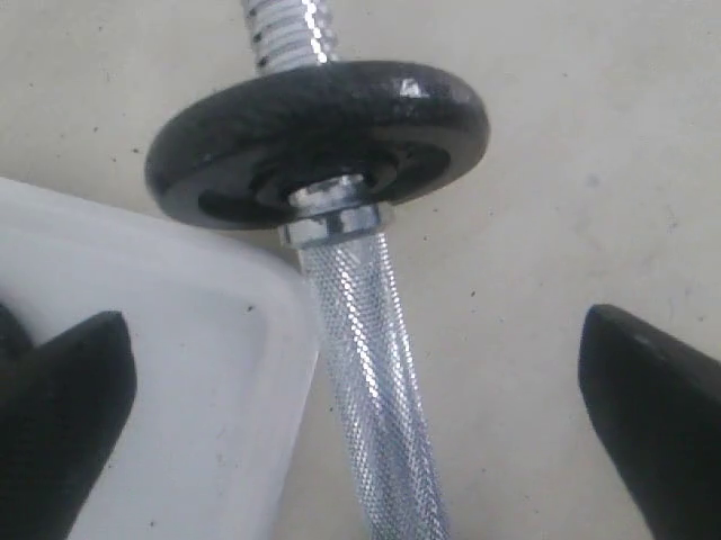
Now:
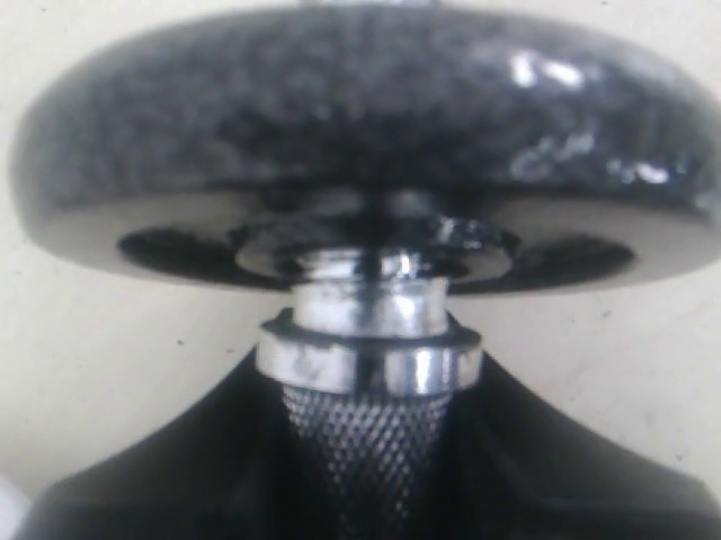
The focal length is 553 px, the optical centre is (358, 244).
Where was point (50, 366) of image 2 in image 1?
hidden
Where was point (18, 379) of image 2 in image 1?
hidden
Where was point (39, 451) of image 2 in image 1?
hidden
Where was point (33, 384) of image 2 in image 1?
hidden
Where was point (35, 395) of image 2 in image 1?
hidden
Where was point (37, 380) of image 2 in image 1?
hidden
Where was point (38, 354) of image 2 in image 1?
hidden
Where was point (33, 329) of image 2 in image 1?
hidden
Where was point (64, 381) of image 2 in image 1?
hidden
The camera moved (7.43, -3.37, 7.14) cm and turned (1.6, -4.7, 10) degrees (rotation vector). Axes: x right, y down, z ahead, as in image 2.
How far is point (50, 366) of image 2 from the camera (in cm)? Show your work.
Match in image 1: hidden, so can't triangulate
Depth by eye ≈ 13.1 cm
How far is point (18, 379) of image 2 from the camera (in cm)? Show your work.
Match in image 1: hidden, so can't triangulate
Depth by eye ≈ 13.2 cm
